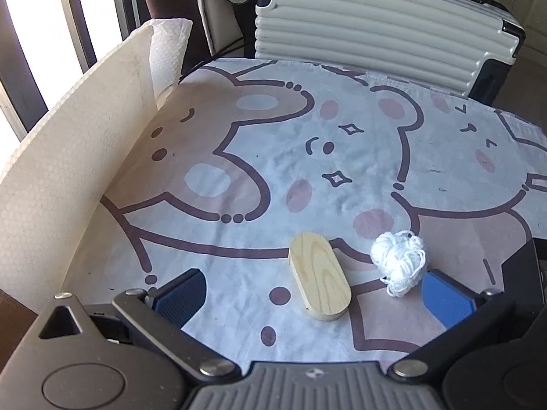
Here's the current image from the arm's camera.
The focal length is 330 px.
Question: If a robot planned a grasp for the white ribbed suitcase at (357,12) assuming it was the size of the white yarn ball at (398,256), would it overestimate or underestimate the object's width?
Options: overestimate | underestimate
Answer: underestimate

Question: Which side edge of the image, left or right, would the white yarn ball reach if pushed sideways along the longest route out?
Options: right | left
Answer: left

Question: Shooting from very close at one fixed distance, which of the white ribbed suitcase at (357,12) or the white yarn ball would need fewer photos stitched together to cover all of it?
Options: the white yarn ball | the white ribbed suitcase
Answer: the white yarn ball

